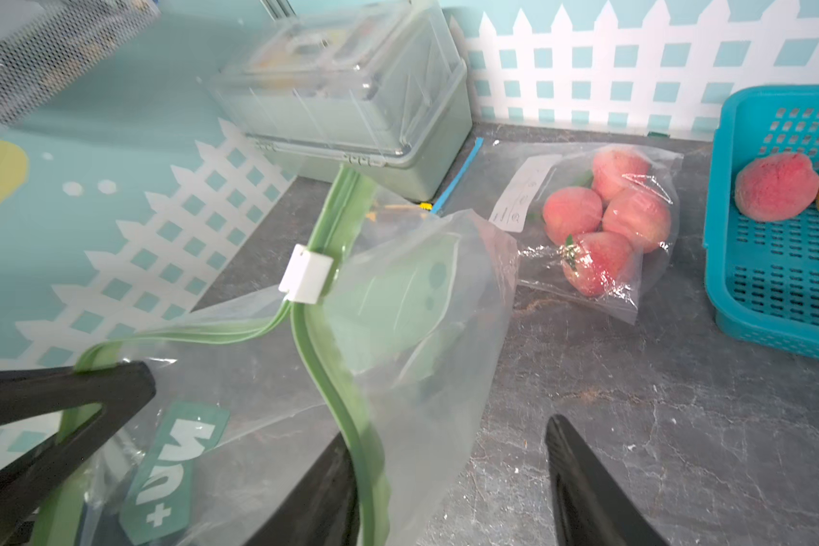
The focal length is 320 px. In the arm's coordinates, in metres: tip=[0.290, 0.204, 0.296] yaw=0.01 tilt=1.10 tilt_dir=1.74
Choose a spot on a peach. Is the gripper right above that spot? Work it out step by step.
Peach: pixel (776, 186)
Going straight down, the gripper lands at: (538, 491)
Gap right in the picture ≈ 0.280 m
Gap up in the picture ≈ 0.243 m
Picture right, in the arm's axes = (cos(yaw), sin(yaw)) = (cos(0.01), sin(0.01)) = (1.000, 0.010)
Picture up, in the arm's axes = (-sin(yaw), cos(yaw)) = (-0.010, 1.000)
Move = gap right × picture right + gap up × picture up = 0.280 × (1.000, 0.010) + 0.243 × (-0.010, 1.000) = (0.278, 0.246) m
New position = tip + move = (0.290, 0.204) + (0.278, 0.246) = (0.568, 0.450) m
Length of the move = √(0.278² + 0.246²) = 0.371 m
Lined up (within 0.02 m)? 0.371 ≥ 0.02, so no
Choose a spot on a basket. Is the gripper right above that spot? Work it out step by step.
Basket: pixel (713, 207)
Going straight down, the gripper lands at: (538, 491)
Gap right in the picture ≈ 0.195 m
Gap up in the picture ≈ 0.201 m
Picture right, in the arm's axes = (cos(yaw), sin(yaw)) = (cos(0.01), sin(0.01)) = (1.000, 0.010)
Picture up, in the arm's axes = (-sin(yaw), cos(yaw)) = (-0.010, 1.000)
Move = gap right × picture right + gap up × picture up = 0.195 × (1.000, 0.010) + 0.201 × (-0.010, 1.000) = (0.193, 0.203) m
New position = tip + move = (0.290, 0.204) + (0.193, 0.203) = (0.483, 0.407) m
Length of the move = √(0.193² + 0.203²) = 0.280 m
Lined up (within 0.02 m)? 0.280 ≥ 0.02, so no
